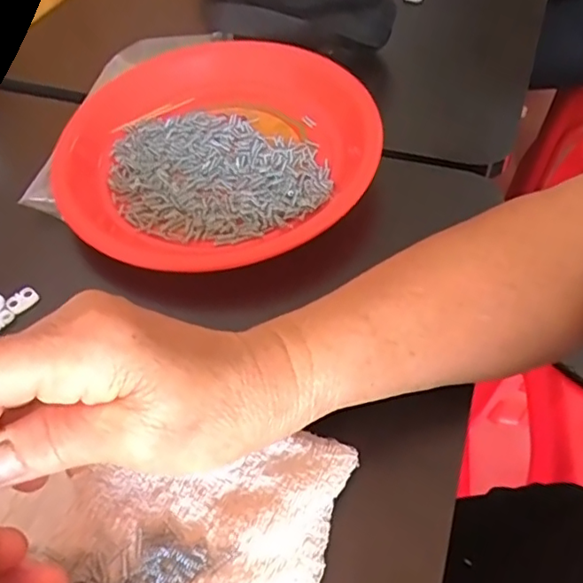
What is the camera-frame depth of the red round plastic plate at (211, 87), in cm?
42.0
